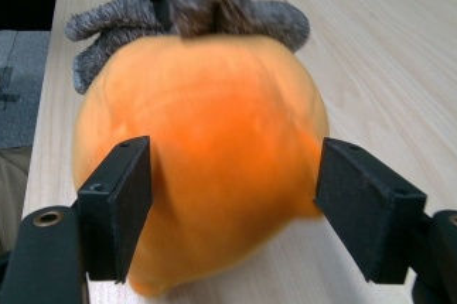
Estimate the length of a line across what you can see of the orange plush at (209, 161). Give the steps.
Physical size ≈ 10.1 cm
Edge pixels: (141, 38), (257, 246)
Size in pixels = √((257 − 141)² + (246 − 38)²) = 238 px
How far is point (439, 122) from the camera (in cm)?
23.4
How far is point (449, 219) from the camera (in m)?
0.062
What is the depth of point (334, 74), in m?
0.272
